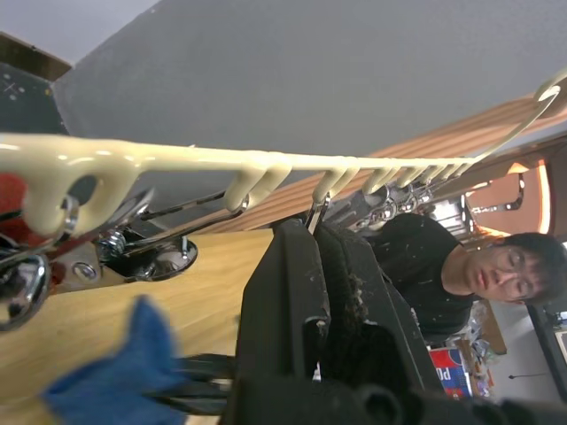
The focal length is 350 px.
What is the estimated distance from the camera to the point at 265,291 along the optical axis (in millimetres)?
68

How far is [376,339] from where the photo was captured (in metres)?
0.063

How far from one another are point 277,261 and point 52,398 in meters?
0.272

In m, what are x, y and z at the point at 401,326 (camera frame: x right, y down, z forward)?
(0.022, 0.021, 0.065)

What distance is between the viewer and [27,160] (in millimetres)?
58

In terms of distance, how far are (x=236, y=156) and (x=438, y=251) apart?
1.020 meters

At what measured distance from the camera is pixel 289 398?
0.048m

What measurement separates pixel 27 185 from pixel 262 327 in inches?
1.96

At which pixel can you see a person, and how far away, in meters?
(483,266), 0.876 meters

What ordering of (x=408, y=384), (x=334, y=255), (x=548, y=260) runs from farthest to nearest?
(x=548, y=260), (x=334, y=255), (x=408, y=384)

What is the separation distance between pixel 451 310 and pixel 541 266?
0.254 metres

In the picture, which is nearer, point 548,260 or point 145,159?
point 145,159

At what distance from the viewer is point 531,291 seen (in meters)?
0.816

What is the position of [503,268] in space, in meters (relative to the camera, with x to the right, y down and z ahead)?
(0.539, 0.138, 0.841)

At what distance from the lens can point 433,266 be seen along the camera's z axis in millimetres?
976

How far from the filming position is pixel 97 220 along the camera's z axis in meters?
0.080

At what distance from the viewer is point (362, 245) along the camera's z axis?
0.081m

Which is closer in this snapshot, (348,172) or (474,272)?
(348,172)
